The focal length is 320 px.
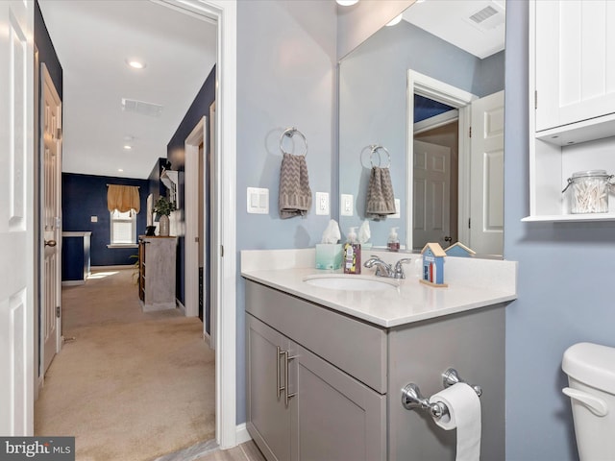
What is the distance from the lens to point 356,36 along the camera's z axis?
177 cm

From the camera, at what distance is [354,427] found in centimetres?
85

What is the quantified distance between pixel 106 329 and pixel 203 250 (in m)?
1.23

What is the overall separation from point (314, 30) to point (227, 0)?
20.4 inches

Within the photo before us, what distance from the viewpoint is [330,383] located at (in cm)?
94

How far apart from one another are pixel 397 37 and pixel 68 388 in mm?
2808

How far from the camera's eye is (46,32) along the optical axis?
7.39 feet

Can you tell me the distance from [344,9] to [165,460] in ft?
8.15

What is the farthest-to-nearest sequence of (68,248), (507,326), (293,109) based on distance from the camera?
(68,248) → (293,109) → (507,326)

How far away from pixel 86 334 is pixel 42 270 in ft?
4.39

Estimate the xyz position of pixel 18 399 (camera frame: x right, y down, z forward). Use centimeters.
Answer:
(-82, 48, 91)

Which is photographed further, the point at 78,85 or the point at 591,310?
the point at 78,85

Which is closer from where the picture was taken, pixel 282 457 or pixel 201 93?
pixel 282 457

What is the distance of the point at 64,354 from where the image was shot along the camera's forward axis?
259cm

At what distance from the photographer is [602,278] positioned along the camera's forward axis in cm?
86

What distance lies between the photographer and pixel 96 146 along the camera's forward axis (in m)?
5.44

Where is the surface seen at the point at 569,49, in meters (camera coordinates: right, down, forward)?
(0.70, -0.48, 0.85)

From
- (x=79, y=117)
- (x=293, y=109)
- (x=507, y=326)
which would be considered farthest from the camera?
(x=79, y=117)

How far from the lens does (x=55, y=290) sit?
8.42 ft

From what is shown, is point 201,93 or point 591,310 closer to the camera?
point 591,310

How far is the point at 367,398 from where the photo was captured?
799 mm

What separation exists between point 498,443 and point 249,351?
101cm

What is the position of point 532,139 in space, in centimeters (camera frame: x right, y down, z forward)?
(65, -26, 93)
